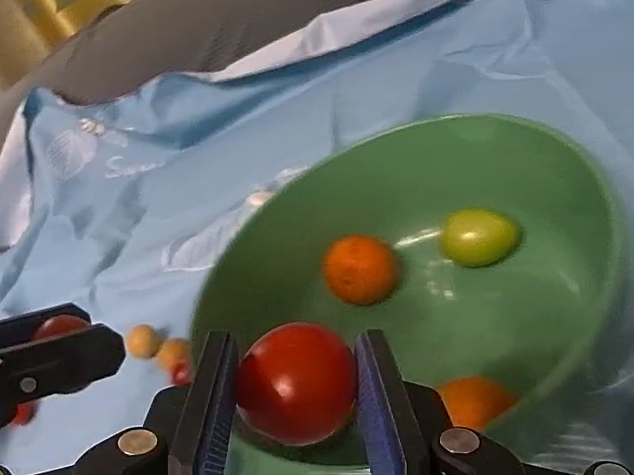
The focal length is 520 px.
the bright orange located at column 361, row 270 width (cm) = 4
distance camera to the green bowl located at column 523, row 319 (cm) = 24
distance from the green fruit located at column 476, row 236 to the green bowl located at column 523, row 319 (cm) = 5
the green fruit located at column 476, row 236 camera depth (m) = 0.27
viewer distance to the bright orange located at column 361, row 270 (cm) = 29
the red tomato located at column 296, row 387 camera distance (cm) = 11
